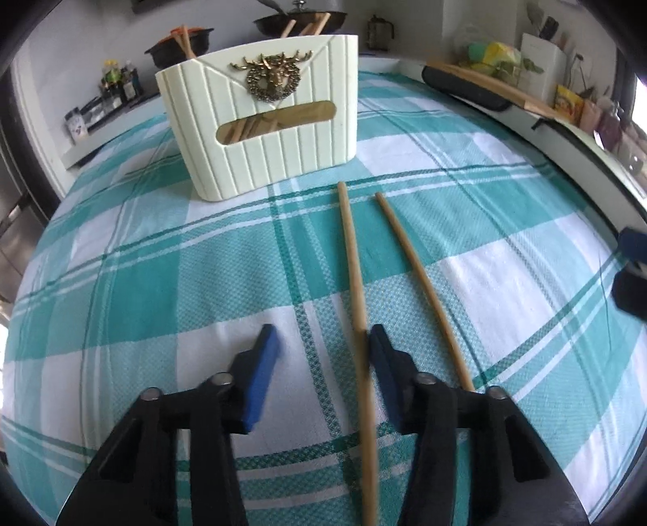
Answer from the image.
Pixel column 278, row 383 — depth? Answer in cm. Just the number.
11.0
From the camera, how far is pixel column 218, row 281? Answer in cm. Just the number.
14.8
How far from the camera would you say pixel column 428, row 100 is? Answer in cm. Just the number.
37.4
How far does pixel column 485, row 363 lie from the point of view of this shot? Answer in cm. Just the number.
10.7
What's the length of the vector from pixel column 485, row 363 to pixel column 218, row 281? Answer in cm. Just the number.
16.4
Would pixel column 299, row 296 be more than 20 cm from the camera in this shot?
No
